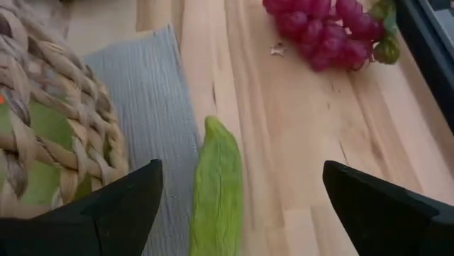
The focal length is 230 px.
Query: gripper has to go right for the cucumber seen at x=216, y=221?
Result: No.
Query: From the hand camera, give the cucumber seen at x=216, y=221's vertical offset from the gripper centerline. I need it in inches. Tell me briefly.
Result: Just 2.5 in down.
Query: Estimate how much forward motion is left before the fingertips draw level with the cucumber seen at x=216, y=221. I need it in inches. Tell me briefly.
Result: 1.3 in or so.
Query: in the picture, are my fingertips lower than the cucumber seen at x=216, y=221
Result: No.
